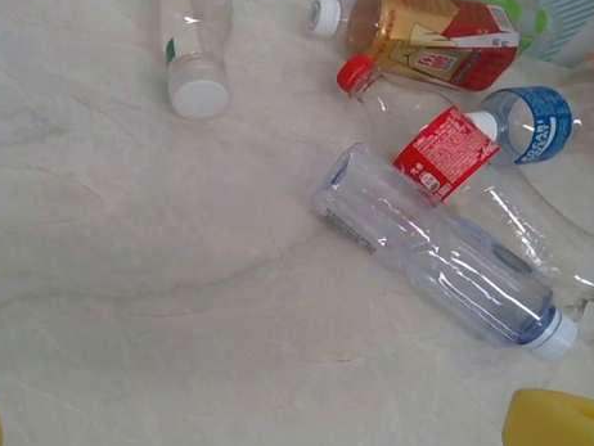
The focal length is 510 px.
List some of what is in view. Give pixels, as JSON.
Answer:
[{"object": "white-capped clear bottle", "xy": [190, 14]}]

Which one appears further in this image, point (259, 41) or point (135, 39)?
point (259, 41)

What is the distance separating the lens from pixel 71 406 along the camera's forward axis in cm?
23.4

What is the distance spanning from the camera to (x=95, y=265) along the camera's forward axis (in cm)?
27.5

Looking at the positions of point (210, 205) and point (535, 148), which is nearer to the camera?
point (210, 205)

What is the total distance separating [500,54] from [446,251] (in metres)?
0.228

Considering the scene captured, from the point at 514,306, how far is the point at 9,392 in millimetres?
284

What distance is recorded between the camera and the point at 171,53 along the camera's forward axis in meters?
0.338

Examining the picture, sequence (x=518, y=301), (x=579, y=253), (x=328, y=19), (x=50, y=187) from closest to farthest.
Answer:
(x=50, y=187) → (x=518, y=301) → (x=579, y=253) → (x=328, y=19)

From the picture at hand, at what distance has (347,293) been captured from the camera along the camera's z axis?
0.329 m

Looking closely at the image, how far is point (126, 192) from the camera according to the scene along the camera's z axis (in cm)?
30.7

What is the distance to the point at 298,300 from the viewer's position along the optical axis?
0.314 m

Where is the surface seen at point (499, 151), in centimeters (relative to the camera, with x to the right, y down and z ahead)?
(14.0, -5.0, 36.6)

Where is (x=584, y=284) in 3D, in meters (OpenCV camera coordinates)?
(0.185, 0.040, 0.343)

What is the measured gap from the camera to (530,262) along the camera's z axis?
1.145ft

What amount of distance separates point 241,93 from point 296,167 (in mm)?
77

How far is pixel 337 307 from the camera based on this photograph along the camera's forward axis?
12.64 inches

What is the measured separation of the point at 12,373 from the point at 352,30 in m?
0.367
